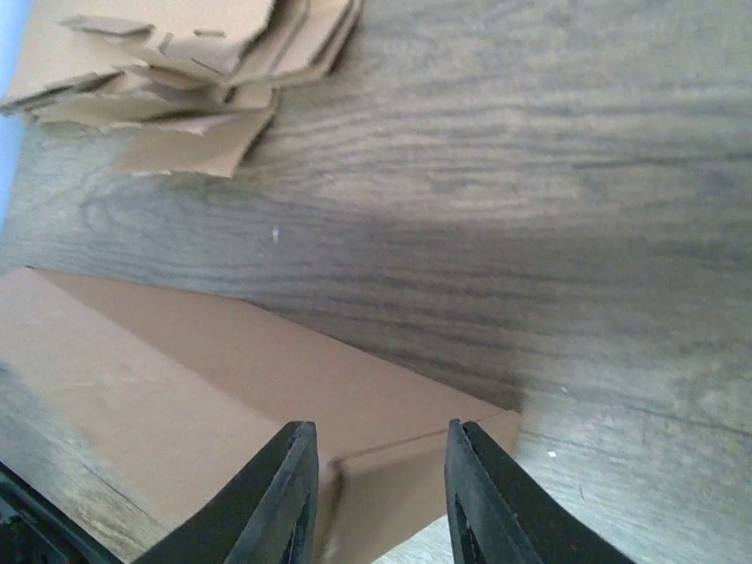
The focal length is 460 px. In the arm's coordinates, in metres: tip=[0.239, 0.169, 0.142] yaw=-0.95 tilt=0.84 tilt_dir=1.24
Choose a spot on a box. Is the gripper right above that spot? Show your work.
Box: at (173, 382)
Spot straight below the gripper: (541, 413)
Gap right in the picture ≈ -0.080 m
Gap up in the picture ≈ 0.013 m
Picture right, in the arm's axes = (cos(yaw), sin(yaw)) = (cos(-0.95), sin(-0.95)) = (0.582, -0.813)
Picture up, in the arm's axes = (-sin(yaw), cos(yaw)) = (0.813, 0.582)
Move = gap right × picture right + gap up × picture up = -0.080 × (0.582, -0.813) + 0.013 × (0.813, 0.582) = (-0.036, 0.073) m
Goal = tip + move = (0.239, 0.169) + (-0.036, 0.073) = (0.203, 0.242) m
Length of the move = √((-0.036)² + 0.073²) = 0.081 m
Lined up (within 0.02 m)? 0.081 ≥ 0.02, so no
